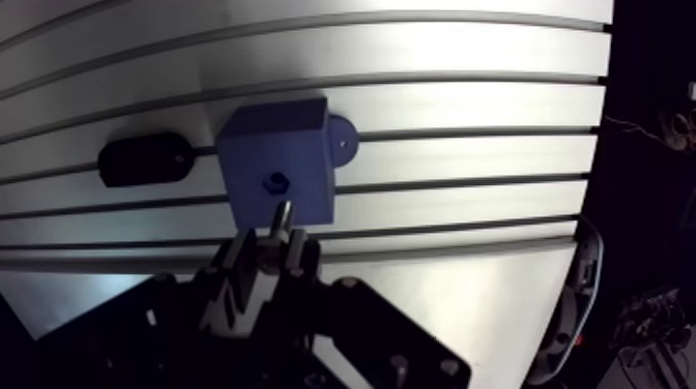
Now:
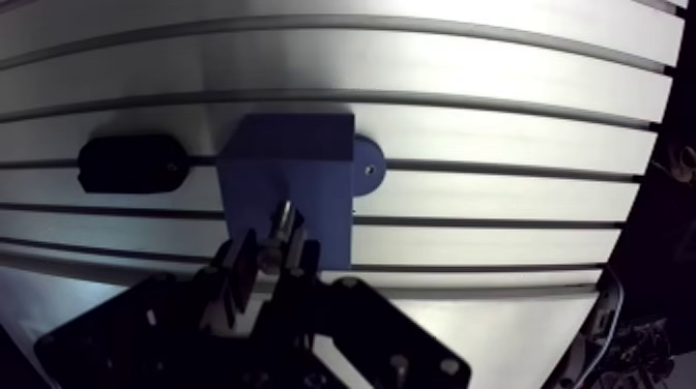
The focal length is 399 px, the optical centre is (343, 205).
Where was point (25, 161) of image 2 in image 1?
[48, 170]
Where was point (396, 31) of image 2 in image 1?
[353, 25]
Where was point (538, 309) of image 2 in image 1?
[520, 263]
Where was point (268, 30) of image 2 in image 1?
[250, 36]
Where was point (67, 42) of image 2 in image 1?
[82, 61]
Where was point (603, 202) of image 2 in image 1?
[565, 154]
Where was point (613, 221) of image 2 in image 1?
[579, 172]
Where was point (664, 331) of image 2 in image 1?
[677, 301]
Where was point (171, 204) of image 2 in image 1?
[182, 192]
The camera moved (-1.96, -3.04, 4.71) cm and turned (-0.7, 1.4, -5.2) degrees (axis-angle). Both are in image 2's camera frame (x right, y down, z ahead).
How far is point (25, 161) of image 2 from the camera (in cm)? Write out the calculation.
Match in image 1: (48, 170)
Lens distortion: too large to triangulate
Depth ≈ 29.3 cm
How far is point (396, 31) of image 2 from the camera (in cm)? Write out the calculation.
Match in image 1: (353, 25)
Lens distortion: too large to triangulate
Depth ≈ 22.9 cm
